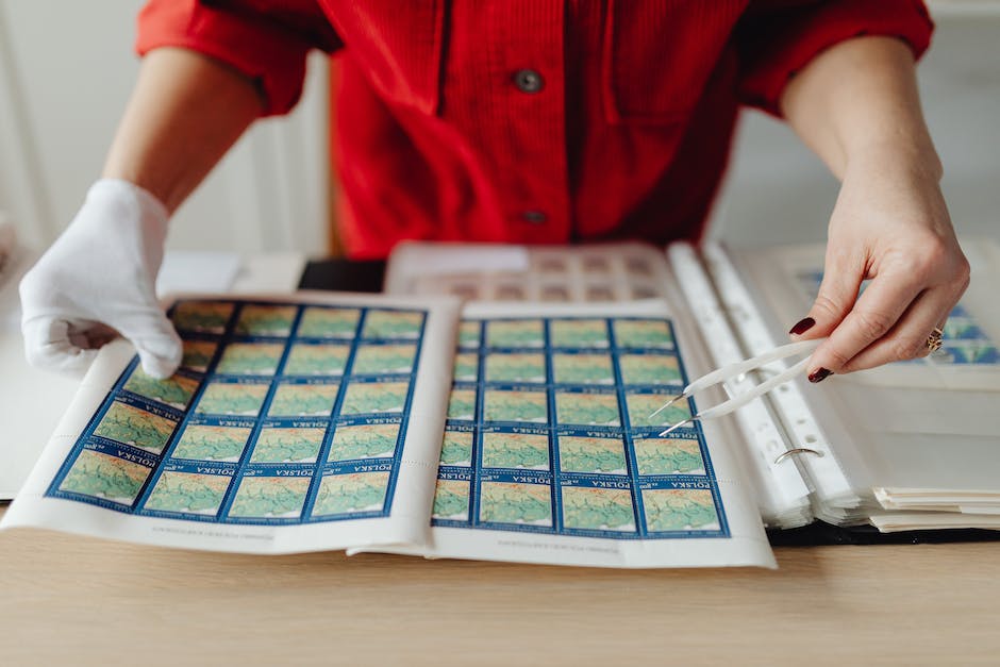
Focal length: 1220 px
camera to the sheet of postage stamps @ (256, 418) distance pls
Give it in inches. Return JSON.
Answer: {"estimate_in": 27.9}
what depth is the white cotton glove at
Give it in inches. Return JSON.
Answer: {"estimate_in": 29.1}
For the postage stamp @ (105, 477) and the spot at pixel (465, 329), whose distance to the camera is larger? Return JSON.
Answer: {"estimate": "spot at pixel (465, 329)"}
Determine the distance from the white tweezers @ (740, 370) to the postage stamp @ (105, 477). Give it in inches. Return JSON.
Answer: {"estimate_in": 14.1}
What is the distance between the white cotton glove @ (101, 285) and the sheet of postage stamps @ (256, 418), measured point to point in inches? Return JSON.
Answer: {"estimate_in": 5.1}
